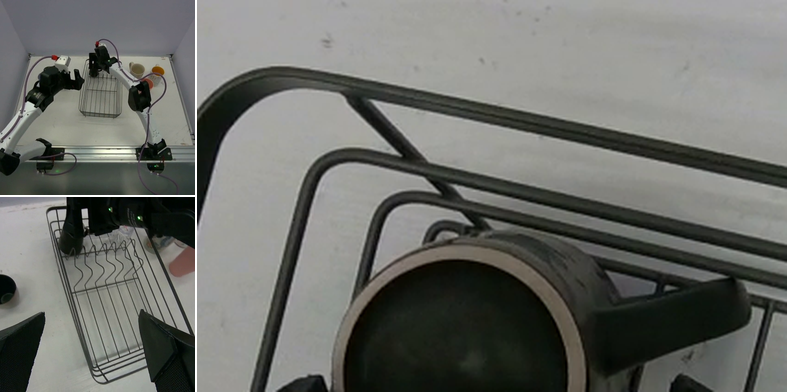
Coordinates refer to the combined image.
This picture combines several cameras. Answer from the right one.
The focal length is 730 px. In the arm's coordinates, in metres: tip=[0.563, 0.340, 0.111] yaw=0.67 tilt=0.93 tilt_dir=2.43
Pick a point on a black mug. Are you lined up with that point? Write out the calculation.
Black mug: at (463, 365)
Where the gripper would land if lowered vertically: (492, 371)
Gap right in the picture ≈ -0.002 m
Gap up in the picture ≈ 0.002 m
Picture right, in the arm's axes = (cos(yaw), sin(yaw)) = (cos(0.67), sin(0.67)) = (0.784, 0.621)
Picture up, in the arm's axes = (-sin(yaw), cos(yaw)) = (-0.621, 0.784)
Move = gap right · picture right + gap up · picture up = -0.002 · (0.784, 0.621) + 0.002 · (-0.621, 0.784) = (-0.003, 0.000) m
Goal = tip + move = (0.563, 0.340) + (-0.003, 0.000) = (0.560, 0.340) m
Length of the move = √((-0.003)² + 0.000²) = 0.003 m
Lined up (within 0.02 m)? 0.003 < 0.02, so yes
